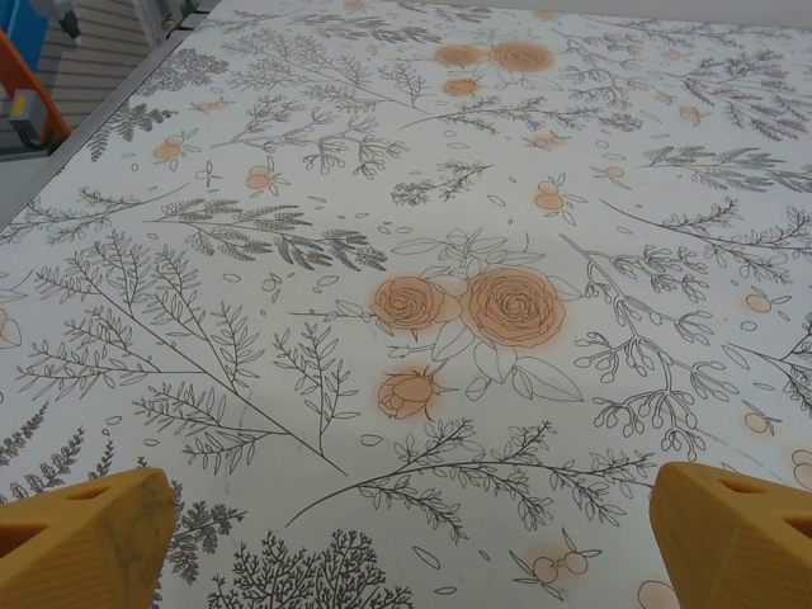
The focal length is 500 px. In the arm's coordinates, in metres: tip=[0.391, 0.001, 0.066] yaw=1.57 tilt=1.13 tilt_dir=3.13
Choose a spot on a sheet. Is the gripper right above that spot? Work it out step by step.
Sheet: pixel (401, 273)
Going straight down, the gripper lands at: (408, 563)
Offset right in the picture ≈ -0.002 m
Offset up in the picture ≈ 0.109 m
Picture right, in the arm's axes = (cos(yaw), sin(yaw)) = (cos(1.57), sin(1.57)) = (0.001, 1.000)
Picture up, in the arm's axes = (-sin(yaw), cos(yaw)) = (-1.000, 0.001)
Move = offset right × picture right + offset up × picture up = -0.002 × (0.001, 1.000) + 0.109 × (-1.000, 0.001) = (-0.109, -0.002) m
Target = tip + move = (0.391, 0.001) + (-0.109, -0.002) = (0.282, -0.001) m
Length of the move = √((-0.109)² + (-0.002)²) = 0.109 m
Lined up (within 0.02 m)? 0.109 ≥ 0.02, so no
